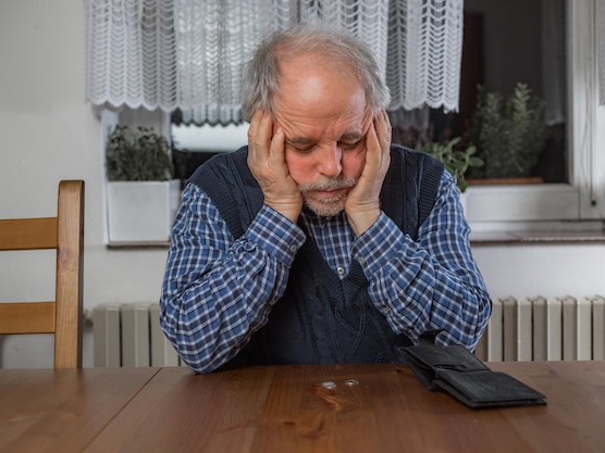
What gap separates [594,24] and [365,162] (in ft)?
5.04

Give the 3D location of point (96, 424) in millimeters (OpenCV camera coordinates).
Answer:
(-252, 242, 1022)

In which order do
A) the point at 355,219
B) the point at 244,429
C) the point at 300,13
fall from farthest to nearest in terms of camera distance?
the point at 300,13 > the point at 355,219 > the point at 244,429

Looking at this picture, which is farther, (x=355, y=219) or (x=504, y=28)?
(x=504, y=28)

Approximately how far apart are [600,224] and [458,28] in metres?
0.82

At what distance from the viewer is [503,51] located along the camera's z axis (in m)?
2.79

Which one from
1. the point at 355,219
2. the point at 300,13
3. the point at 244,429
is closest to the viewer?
the point at 244,429

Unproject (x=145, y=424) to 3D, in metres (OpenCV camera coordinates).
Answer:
(-0.19, 0.24, 1.01)

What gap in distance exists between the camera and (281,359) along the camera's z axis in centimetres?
158

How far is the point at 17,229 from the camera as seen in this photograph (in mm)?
1536

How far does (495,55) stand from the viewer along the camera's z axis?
2.79 meters

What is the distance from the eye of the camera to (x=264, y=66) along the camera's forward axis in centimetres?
152

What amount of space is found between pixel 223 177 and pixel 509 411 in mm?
785

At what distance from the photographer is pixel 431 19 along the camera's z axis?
2530mm

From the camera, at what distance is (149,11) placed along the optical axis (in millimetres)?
2491

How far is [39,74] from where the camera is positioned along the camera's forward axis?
2535 mm

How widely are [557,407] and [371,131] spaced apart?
24.7 inches

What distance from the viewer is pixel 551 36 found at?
2.78m

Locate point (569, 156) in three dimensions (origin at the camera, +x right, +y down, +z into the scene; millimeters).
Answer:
(889, -232, 2800)

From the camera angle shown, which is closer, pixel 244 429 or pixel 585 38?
pixel 244 429

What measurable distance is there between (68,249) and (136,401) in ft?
1.54

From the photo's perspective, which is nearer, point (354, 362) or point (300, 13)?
point (354, 362)

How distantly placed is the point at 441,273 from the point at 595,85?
60.9 inches
